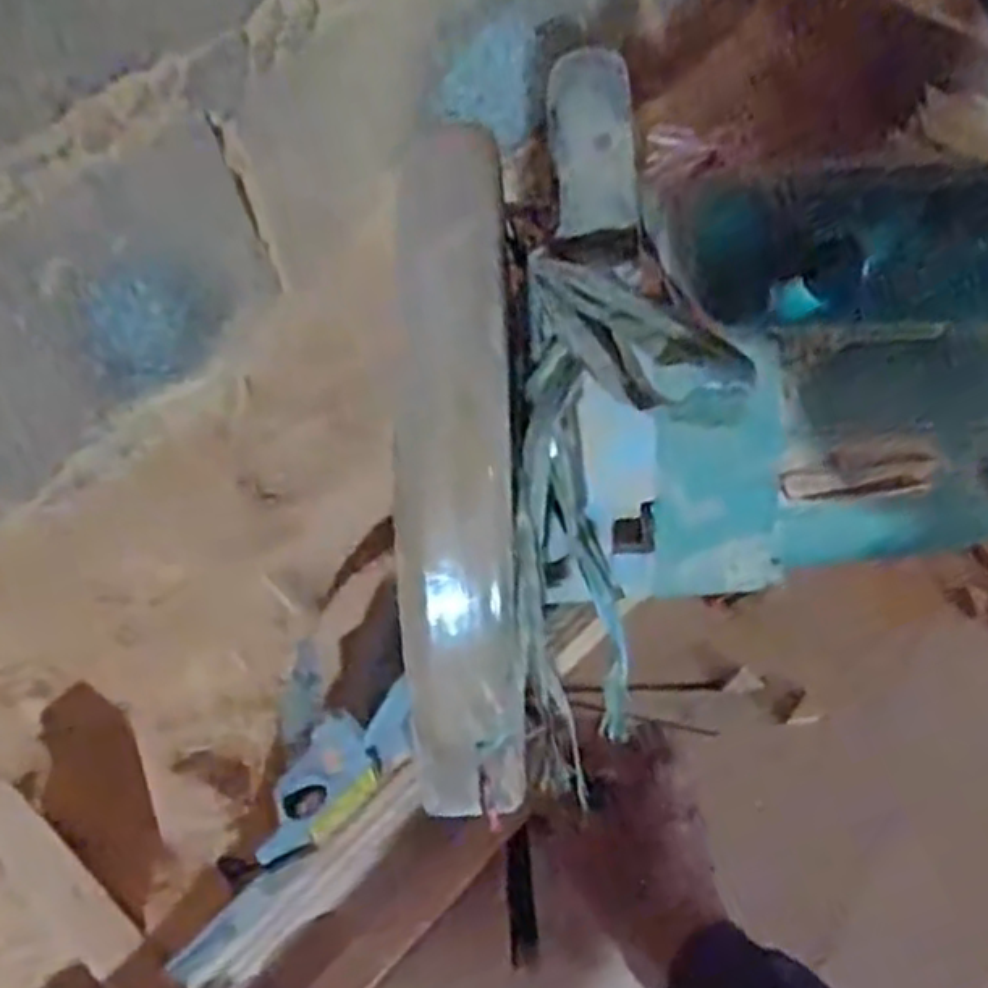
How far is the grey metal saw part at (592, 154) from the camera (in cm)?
34.2
